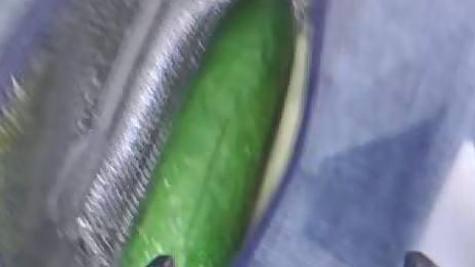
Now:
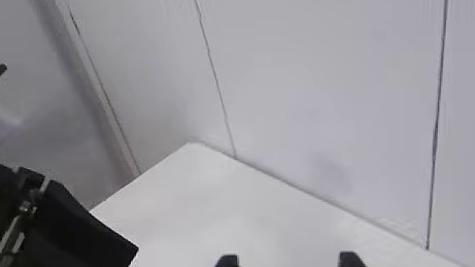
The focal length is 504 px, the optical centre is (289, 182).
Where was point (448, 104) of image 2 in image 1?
out of view
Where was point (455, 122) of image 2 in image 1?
out of view
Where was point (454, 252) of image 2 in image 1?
out of view
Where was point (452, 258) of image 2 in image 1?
out of view
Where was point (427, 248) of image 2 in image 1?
out of view
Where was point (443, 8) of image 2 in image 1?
out of view
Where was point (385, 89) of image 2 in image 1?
out of view
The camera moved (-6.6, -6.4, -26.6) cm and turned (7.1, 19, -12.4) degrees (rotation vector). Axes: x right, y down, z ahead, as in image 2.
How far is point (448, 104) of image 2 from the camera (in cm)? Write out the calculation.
Match in image 1: out of view, so can't triangulate
Estimated depth: about 42.9 cm
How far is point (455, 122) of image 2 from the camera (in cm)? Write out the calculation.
Match in image 1: out of view, so can't triangulate
Estimated depth: about 43.2 cm
